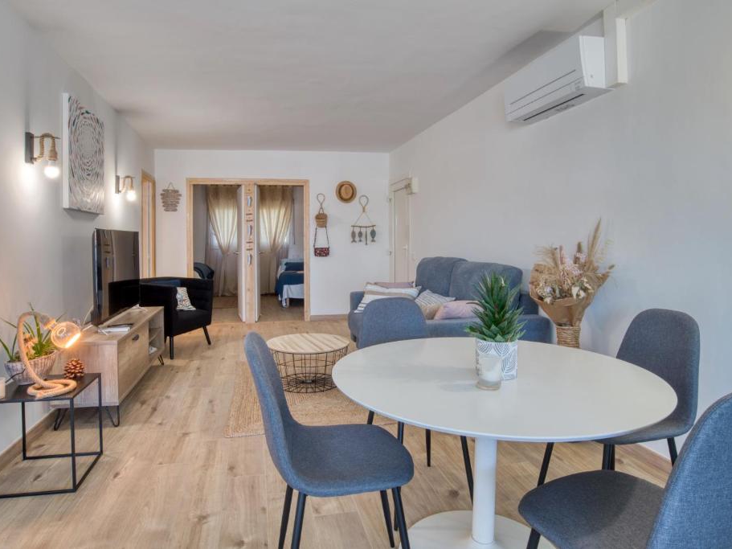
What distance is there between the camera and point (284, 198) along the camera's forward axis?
1027 centimetres

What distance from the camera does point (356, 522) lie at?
215 cm

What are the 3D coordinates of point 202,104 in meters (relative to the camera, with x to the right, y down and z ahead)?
(-1.45, -1.52, 4.63)

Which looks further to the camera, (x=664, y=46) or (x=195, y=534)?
(x=664, y=46)

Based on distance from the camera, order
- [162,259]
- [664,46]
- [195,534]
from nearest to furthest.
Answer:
[195,534]
[664,46]
[162,259]

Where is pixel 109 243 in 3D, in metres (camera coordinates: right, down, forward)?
(-1.73, -0.21, 3.52)

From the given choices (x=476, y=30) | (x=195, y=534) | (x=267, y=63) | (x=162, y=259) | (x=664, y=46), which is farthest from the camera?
(x=162, y=259)

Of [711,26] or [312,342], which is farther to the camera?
[312,342]

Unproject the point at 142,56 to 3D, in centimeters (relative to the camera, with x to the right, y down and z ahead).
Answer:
(-148, -144, 345)

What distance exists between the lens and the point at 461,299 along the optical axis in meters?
4.22

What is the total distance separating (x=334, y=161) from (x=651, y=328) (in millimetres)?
5770

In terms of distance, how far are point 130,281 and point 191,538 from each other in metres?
2.54

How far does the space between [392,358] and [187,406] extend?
89.5 inches

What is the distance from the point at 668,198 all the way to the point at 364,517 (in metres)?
2.07

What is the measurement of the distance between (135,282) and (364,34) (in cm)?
264

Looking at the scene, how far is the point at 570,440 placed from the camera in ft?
3.75

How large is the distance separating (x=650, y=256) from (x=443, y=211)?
9.42 ft

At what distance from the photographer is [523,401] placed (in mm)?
1398

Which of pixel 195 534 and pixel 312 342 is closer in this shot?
pixel 195 534

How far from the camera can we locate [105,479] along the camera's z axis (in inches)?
99.1

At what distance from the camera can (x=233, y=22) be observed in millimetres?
2894

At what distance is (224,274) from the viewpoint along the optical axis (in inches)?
399

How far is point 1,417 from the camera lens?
263cm
